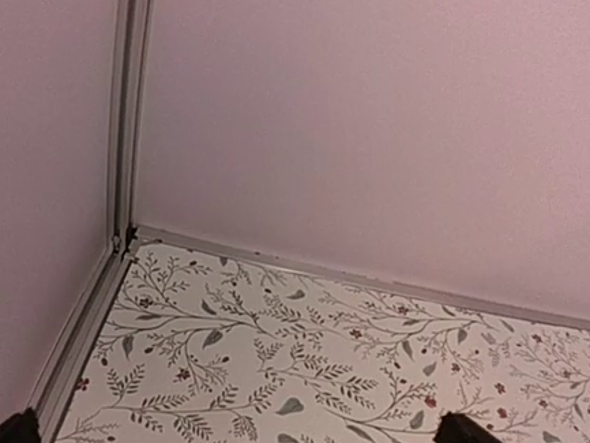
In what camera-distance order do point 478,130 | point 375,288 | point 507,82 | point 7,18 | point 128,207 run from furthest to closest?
point 375,288 > point 128,207 > point 478,130 > point 507,82 > point 7,18

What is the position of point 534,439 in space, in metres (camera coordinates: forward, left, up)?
(0.494, -0.309, -0.271)

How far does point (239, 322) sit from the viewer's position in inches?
21.18

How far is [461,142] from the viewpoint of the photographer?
549mm

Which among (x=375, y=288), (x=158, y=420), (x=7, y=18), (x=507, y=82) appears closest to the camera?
(x=7, y=18)

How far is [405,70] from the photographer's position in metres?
0.50

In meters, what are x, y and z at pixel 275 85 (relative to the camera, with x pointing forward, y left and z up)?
(0.516, 0.020, 0.155)

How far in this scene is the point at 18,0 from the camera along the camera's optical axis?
24.1 centimetres

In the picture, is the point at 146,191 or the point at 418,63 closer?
the point at 418,63

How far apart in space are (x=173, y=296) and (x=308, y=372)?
184 mm

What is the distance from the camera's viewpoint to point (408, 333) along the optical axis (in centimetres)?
59.3

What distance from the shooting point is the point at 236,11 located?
46.7cm

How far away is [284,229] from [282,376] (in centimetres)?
21.3

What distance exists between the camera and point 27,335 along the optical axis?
381 mm

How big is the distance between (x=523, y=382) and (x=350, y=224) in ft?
1.09

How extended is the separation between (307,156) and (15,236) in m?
0.35

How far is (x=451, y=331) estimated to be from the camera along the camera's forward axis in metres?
0.61

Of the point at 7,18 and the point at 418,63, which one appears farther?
the point at 418,63

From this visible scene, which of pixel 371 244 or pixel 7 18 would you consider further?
pixel 371 244

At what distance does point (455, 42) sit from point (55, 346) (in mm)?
558

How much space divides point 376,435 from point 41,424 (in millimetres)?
341

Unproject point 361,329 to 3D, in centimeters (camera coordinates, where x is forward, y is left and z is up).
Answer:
(58.0, -8.6, -13.6)

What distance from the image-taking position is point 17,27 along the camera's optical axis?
0.25m
